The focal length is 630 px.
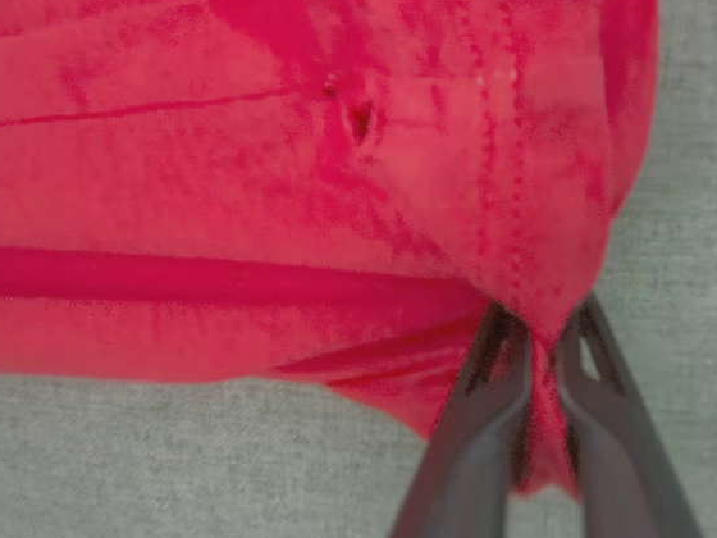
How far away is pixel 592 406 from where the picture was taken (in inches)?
2.80

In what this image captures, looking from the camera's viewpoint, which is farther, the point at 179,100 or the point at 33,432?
the point at 33,432

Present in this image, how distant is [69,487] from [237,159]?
83 millimetres

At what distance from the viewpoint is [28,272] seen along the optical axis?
133 mm

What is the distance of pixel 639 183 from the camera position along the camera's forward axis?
105 millimetres

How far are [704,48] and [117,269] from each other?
11.3 centimetres

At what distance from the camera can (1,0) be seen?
0.125 meters

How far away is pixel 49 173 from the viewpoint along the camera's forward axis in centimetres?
12.5

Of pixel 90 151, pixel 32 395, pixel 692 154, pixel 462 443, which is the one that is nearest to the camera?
pixel 462 443

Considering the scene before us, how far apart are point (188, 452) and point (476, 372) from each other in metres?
0.079

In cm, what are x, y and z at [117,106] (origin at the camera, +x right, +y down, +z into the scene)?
(-4.0, -2.8, 12.0)

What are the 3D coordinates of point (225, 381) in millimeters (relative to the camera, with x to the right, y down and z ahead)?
(-25, 22, 133)

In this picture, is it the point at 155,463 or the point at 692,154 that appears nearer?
the point at 692,154

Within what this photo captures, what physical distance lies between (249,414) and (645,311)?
81 mm

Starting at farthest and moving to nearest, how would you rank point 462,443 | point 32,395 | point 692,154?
point 32,395 → point 692,154 → point 462,443

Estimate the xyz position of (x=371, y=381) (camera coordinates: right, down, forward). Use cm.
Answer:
(0.3, 2.1, 12.1)

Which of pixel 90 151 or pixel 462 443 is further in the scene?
pixel 90 151

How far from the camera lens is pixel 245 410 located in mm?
134

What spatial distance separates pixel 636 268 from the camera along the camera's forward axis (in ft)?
0.356

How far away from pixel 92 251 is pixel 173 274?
0.015m

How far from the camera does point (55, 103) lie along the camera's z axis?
0.122m

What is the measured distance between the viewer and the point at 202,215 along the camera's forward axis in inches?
4.73
